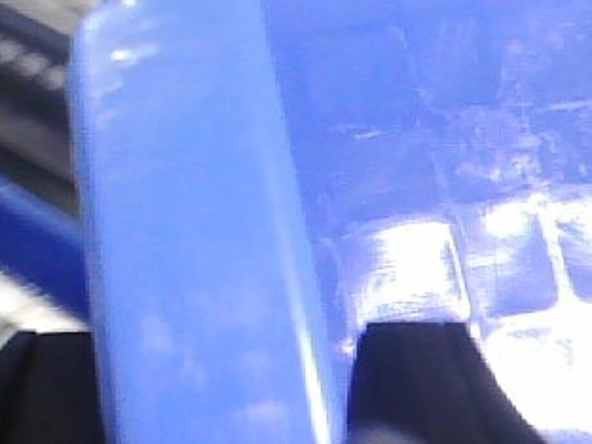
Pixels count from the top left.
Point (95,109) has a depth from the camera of 4 inches.
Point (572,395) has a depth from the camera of 11 inches.
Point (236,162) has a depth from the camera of 4 inches.
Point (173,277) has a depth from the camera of 4 inches.
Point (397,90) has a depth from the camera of 12 inches.
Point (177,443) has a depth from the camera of 4 inches.
